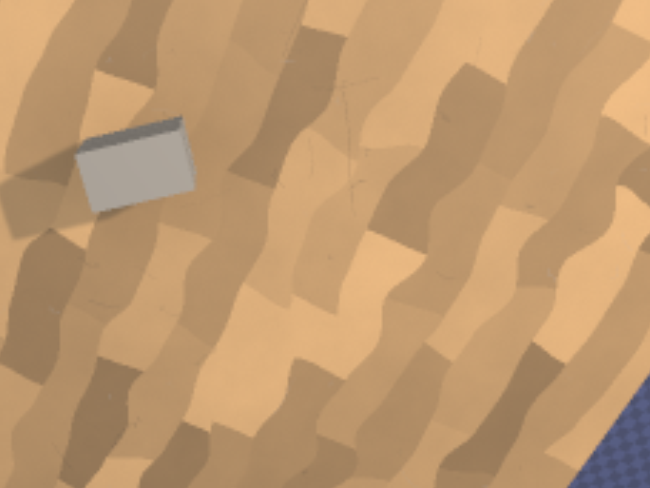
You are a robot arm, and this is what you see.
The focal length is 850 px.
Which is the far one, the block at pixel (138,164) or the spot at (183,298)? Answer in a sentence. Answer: The spot at (183,298) is more distant.
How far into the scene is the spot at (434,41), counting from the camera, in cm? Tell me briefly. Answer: Around 39.3 cm.
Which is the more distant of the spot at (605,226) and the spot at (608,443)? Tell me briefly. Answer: The spot at (608,443).
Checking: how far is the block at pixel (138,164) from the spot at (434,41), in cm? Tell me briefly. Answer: 14.0 cm or so.
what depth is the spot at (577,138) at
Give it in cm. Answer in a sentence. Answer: That's 41.4 cm.
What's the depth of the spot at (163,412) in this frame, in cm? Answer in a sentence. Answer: The depth is 43.5 cm.
